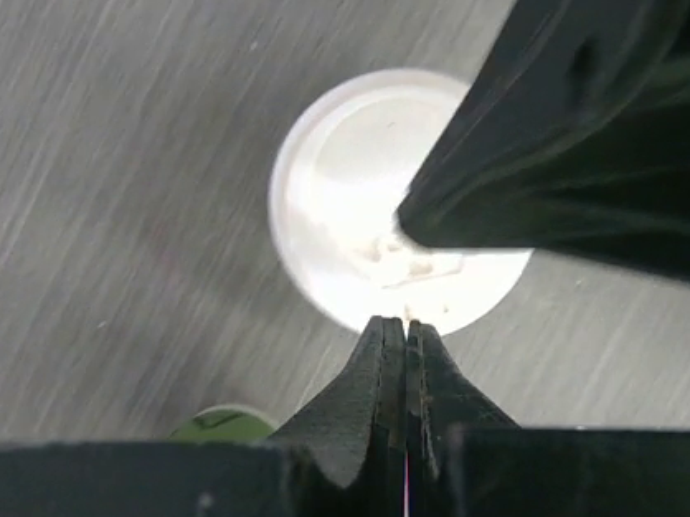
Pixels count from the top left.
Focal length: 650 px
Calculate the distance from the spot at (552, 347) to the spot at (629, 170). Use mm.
Somewhere around 251 mm.
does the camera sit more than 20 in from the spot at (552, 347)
No
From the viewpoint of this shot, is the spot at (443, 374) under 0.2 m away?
Yes
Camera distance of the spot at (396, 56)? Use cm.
The spot at (396, 56) sits about 32 cm away.
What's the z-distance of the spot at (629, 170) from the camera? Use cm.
Somewhere near 10 cm.
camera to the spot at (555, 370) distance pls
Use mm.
It's roughly 336 mm from the lens.
